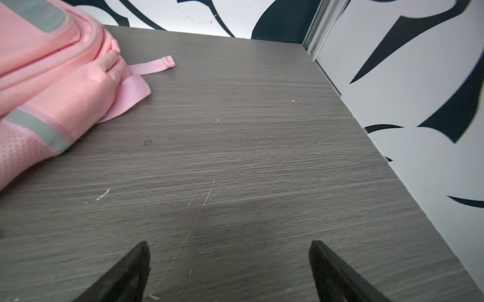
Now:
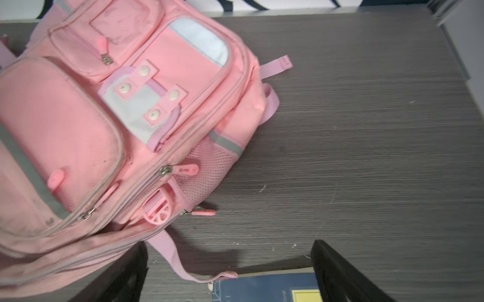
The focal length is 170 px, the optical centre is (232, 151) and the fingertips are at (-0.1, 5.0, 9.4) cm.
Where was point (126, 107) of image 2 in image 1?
out of view
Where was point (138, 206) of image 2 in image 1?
out of view
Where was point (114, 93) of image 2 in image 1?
out of view
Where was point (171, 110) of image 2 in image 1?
out of view
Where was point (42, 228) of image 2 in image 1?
out of view
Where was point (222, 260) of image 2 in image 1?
out of view
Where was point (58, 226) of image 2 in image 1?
out of view
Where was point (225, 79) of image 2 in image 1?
[57, 51]
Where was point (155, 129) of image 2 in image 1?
out of view
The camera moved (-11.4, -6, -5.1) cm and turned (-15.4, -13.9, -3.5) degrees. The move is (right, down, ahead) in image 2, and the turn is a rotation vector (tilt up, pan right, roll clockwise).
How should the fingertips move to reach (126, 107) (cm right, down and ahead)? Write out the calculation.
Match in image 1: out of view, so can't triangulate
Depth ≈ 20.9 cm
Right of the camera ≈ -13.0 cm
Down from the camera ≈ -5.2 cm
Offset = (right, down, depth) - fingertips = (-13.0, -5.2, 20.9) - (-0.1, 5.0, 9.4) = (-12.9, -10.2, 11.5) cm
Is that point where the fingertips would close? no
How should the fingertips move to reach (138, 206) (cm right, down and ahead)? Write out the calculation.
Match in image 1: out of view, so can't triangulate
Depth ≈ 18.4 cm
Right of the camera ≈ -10.1 cm
Down from the camera ≈ 5.5 cm
Offset = (right, down, depth) - fingertips = (-10.1, 5.5, 18.4) - (-0.1, 5.0, 9.4) = (-10.0, 0.5, 9.0) cm
Is that point where the fingertips would close? no
